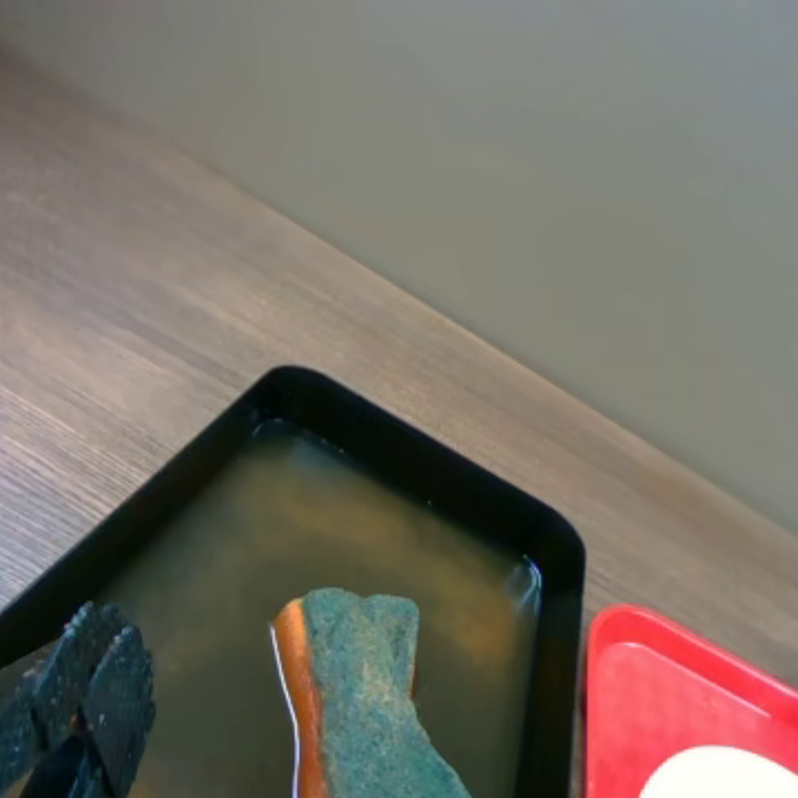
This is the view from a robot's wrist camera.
What's the depth of the tray at (313, 497) in this frame?
A) 43 inches
B) 14 inches
C) 8 inches
D) 25 inches
Answer: B
Lateral offset direction of the tray at (313, 497) relative to the TCP: left or right?
A) left
B) right
Answer: A
